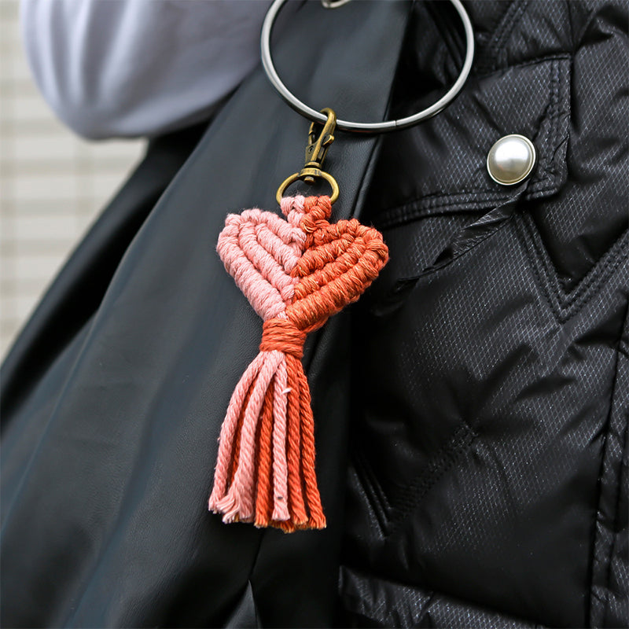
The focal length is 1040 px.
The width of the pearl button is 18 millimetres.
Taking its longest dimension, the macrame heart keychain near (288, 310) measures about 133 millimetres.
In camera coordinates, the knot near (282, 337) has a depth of 328 millimetres.
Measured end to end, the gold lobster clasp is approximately 35 millimetres.
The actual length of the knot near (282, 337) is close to 14 millimetres.
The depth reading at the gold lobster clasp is 350 millimetres.
